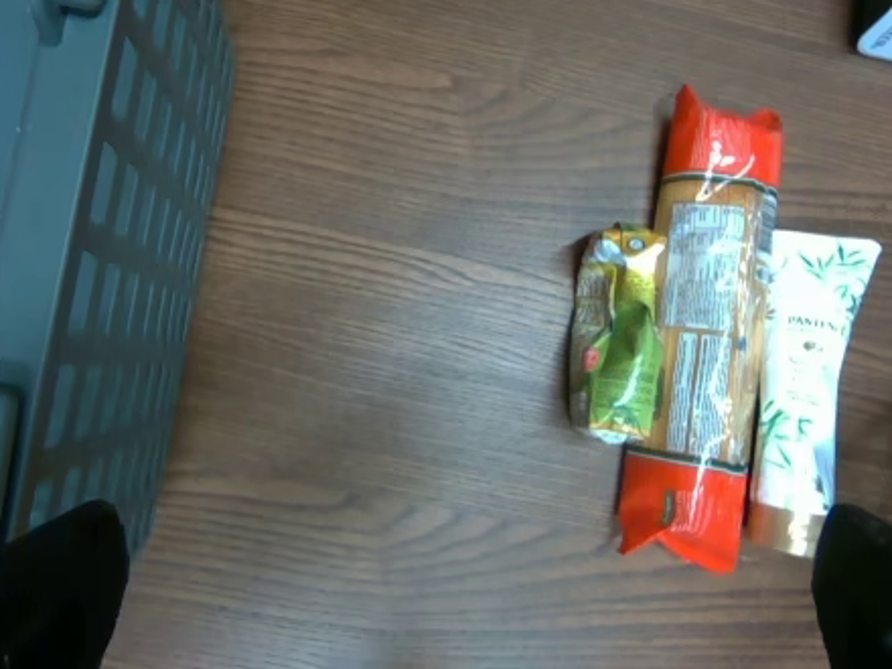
Input: Should the hand be moved left or right to match up with the tube at column 826, row 264? Reply in plain English.
Output: The lateral correction needed for the tube at column 826, row 264 is to the right.
Input: Should the hand be moved left or right to match up with the packet at column 613, row 325? Reply in plain English.
Output: The lateral correction needed for the packet at column 613, row 325 is to the right.
Input: How far forward, along the gripper's axis, is the tube at column 826, row 264 from the tips of the jaws in millimetres? Reply in plain English.
Output: The forward offset of the tube at column 826, row 264 from the gripper's fingertips along the gripper's pointing direction is 338 millimetres.
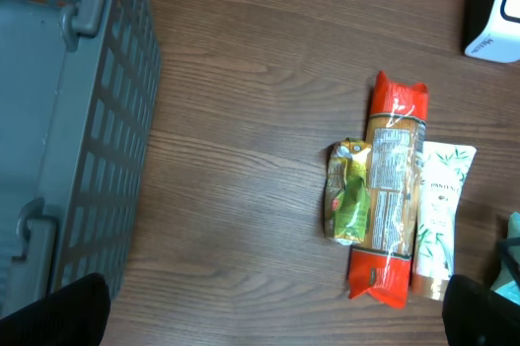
Input: Should the hand be moved left or right to match up with the basket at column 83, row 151? Reply in plain English.
Output: The lateral correction needed for the basket is to the left.
Input: Should the hand be moved left or right to match up with the tube at column 446, row 157? Reply in plain English.
Output: The lateral correction needed for the tube at column 446, row 157 is to the right.
Input: How far forward, along the gripper's axis, is the tube at column 446, row 157 from the tips of the jaws in millimetres? Reply in plain English.
Output: The forward offset of the tube at column 446, row 157 from the gripper's fingertips along the gripper's pointing direction is 340 millimetres.
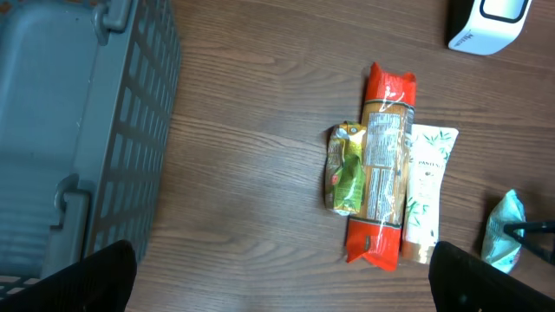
Input: Should the hand be moved left or right to match up with the tube at column 434, row 139? Reply in plain English.
Output: The lateral correction needed for the tube at column 434, row 139 is to the right.
Input: Should the hand be moved left or right to match up with the orange-red packet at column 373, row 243? Reply in plain English.
Output: The lateral correction needed for the orange-red packet is to the right.
Input: How far forward, along the gripper's axis, is the orange-red packet from the tips of the jaws in millimetres? Reply in plain English.
Output: The forward offset of the orange-red packet from the gripper's fingertips along the gripper's pointing direction is 232 millimetres.
